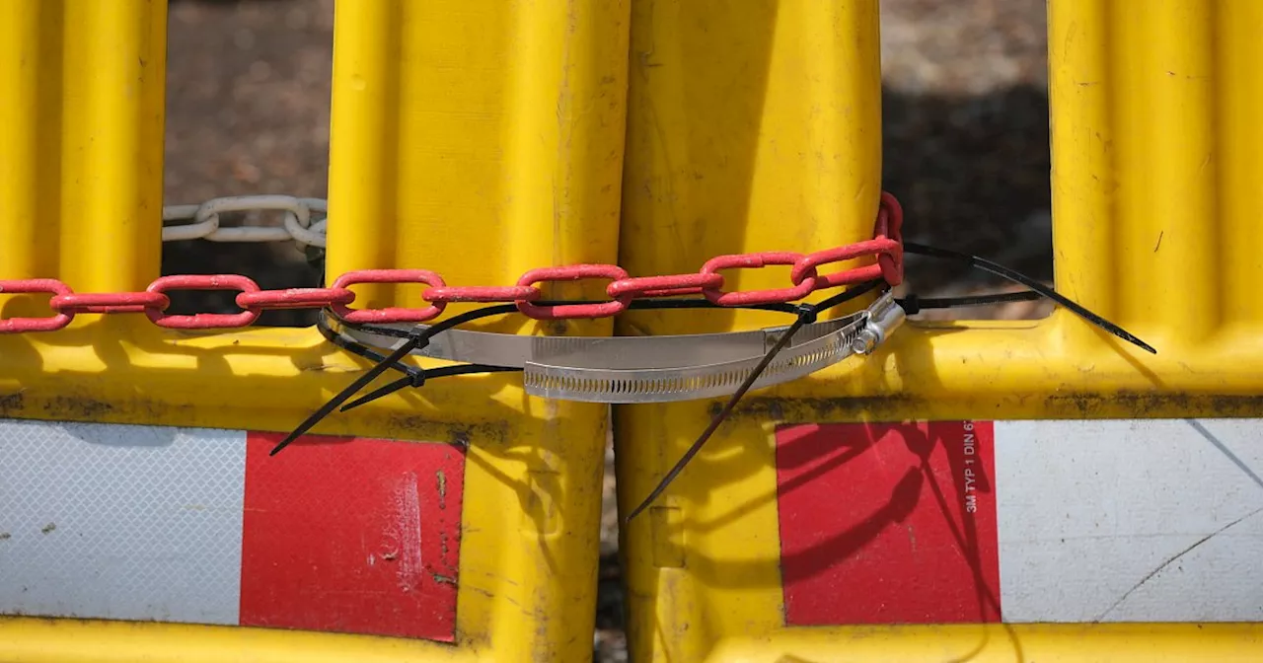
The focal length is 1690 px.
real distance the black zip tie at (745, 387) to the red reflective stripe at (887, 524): 4 in
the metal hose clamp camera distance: 29 in
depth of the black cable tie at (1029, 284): 31 in
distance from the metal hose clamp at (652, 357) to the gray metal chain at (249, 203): 9 in
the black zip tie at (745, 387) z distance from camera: 29 in
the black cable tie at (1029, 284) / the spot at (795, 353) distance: 5 in
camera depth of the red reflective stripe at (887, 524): 31 in
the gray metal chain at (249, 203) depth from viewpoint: 33 in
